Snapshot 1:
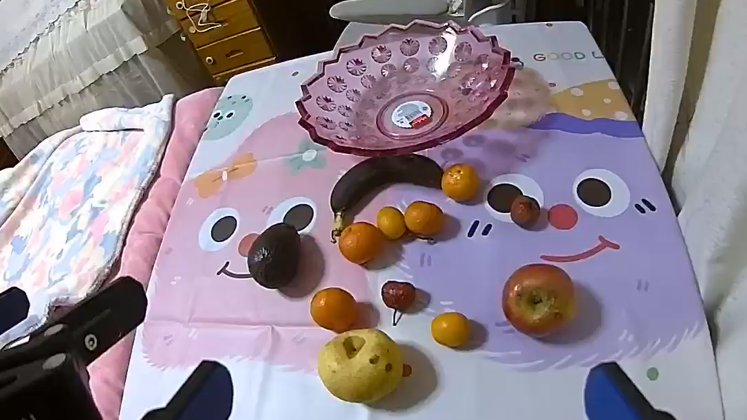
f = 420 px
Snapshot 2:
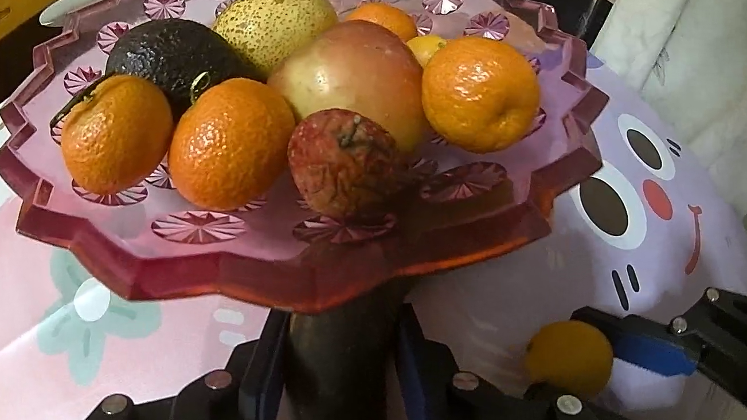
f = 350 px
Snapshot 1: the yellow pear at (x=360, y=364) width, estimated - 7.1 centimeters
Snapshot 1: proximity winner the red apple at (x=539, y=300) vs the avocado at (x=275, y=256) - the red apple
